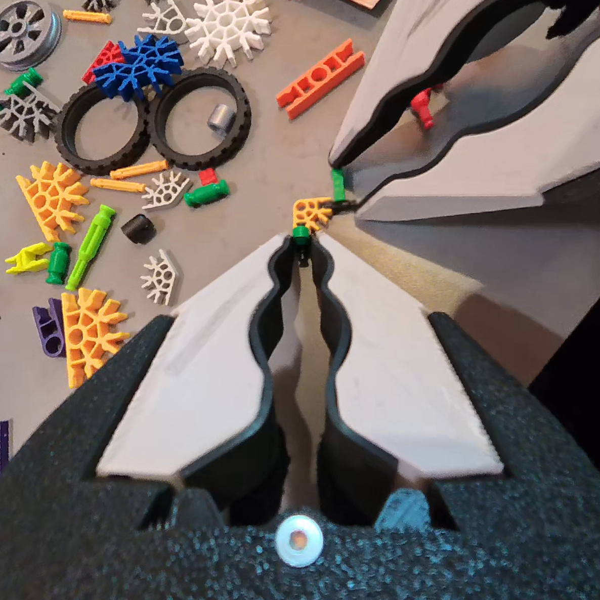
What distance separates the small yellow connector at column 310, row 212 from the camera?
A: 27.0 cm B: 15.1 cm
=> B: 15.1 cm
What distance separates the spot at column 478, row 485 from the camera?
A: 10.3 cm B: 6.3 cm
=> B: 6.3 cm
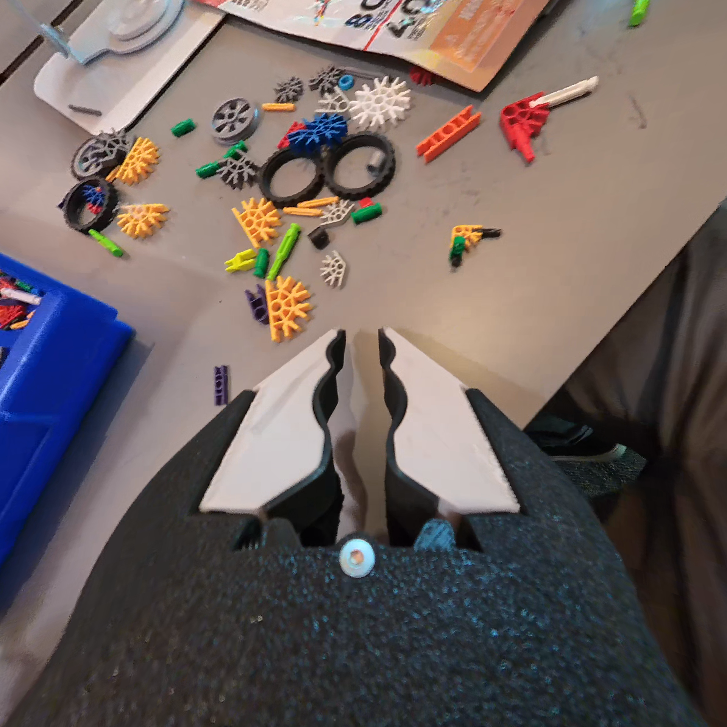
What distance separates the blue connector at column 320, row 131 from the camera?
A: 18.7 cm B: 28.2 cm
=> A: 18.7 cm
What distance separates the purple connector at column 258, row 304 from the camera?
A: 4.6 cm B: 34.8 cm C: 9.0 cm D: 17.7 cm
=> D: 17.7 cm
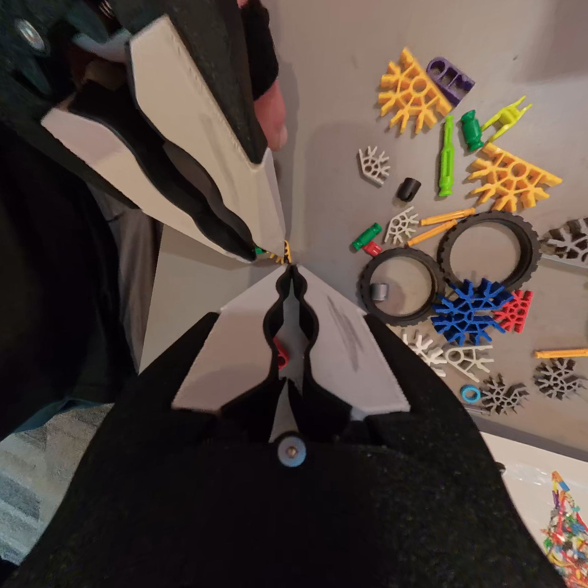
What distance separates the spot at column 542, row 197 from the camera?
A: 11.8 cm B: 5.8 cm C: 24.1 cm
=> A: 11.8 cm
What distance separates the spot at column 372, row 14 from the camera?
A: 8.8 cm B: 12.6 cm
=> B: 12.6 cm
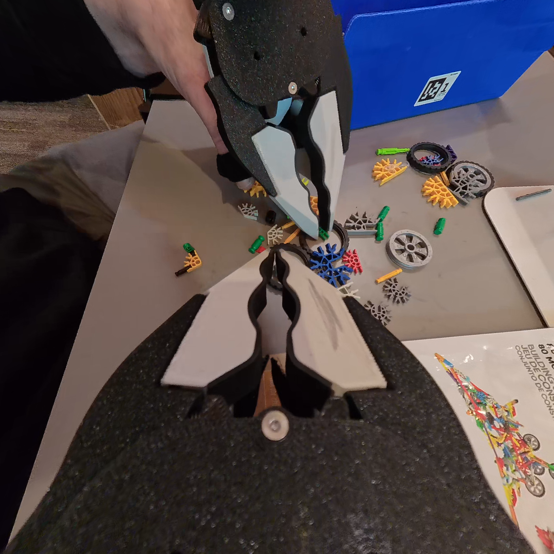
What distance separates the spot at column 10, row 506 from the camera?
A: 67.2 cm B: 34.6 cm C: 17.8 cm
=> C: 17.8 cm
What distance separates the spot at column 48, row 434 from the camera?
A: 32.6 cm B: 15.0 cm C: 6.9 cm D: 70.9 cm
=> B: 15.0 cm
